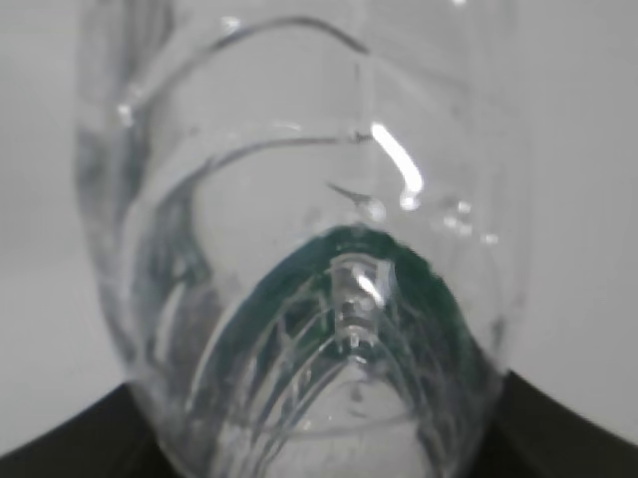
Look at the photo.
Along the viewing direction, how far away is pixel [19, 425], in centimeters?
34.9cm
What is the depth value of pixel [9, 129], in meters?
0.286m
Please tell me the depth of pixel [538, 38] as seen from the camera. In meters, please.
0.341m
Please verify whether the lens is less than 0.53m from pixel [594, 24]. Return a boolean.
True
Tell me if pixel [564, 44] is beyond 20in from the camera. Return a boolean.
False
